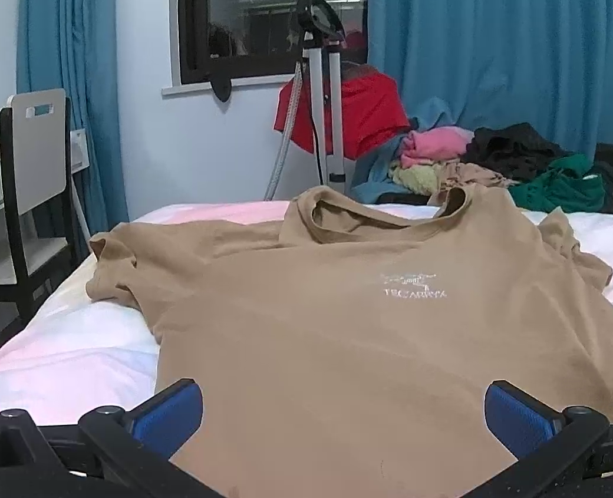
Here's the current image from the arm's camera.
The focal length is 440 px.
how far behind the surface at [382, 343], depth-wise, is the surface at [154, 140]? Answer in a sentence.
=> From the camera, the surface at [154, 140] is more distant than the surface at [382, 343] by 1.4 m.
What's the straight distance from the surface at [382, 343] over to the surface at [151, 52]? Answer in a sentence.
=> Measured in 3D, the distance from the surface at [382, 343] to the surface at [151, 52] is 1.7 m.
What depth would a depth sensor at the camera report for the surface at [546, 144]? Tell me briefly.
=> The surface at [546, 144] is at a depth of 1.3 m.
